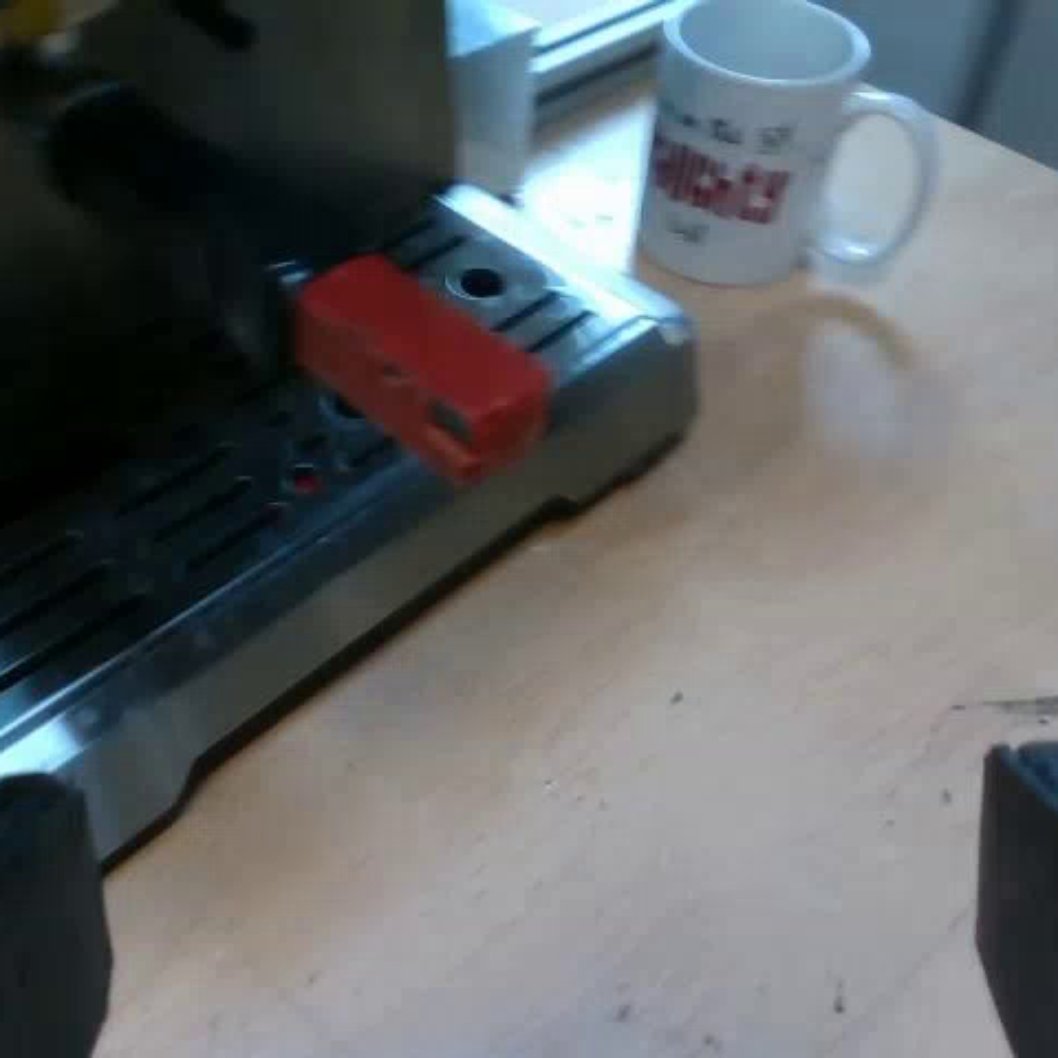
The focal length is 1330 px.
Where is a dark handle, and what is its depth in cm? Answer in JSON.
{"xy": [148, 155], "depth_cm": 25.4}
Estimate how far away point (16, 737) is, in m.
0.335
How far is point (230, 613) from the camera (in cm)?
36.7
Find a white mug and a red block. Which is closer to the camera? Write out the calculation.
White mug: at (754, 144), depth ≈ 53.0 cm
Red block: at (424, 364), depth ≈ 22.3 cm
Compare the depths: 22.3 < 53.0
Closer to the camera: red block
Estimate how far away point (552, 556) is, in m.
0.462
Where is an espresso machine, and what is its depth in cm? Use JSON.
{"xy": [49, 243], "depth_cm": 40.3}
